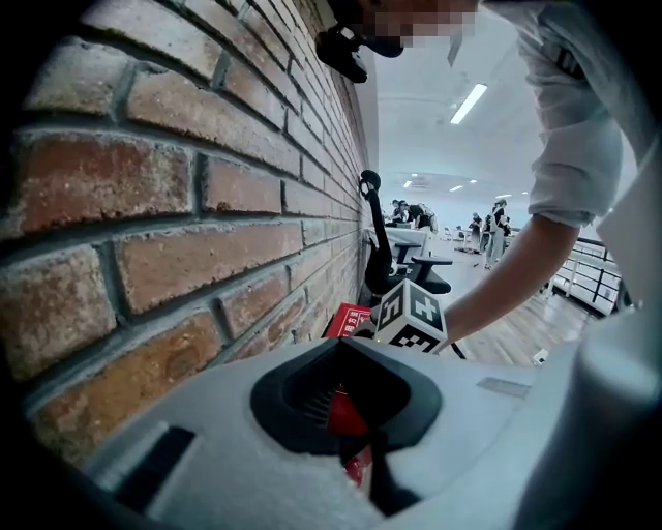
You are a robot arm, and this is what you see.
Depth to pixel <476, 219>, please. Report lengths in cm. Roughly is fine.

~381 centimetres

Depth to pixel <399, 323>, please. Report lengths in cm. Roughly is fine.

~15 centimetres

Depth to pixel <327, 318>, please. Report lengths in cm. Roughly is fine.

~46 centimetres

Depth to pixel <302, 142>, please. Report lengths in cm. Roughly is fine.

~23 centimetres

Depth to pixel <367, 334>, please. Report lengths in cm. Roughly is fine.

~26 centimetres

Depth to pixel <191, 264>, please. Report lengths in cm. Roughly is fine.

~9 centimetres

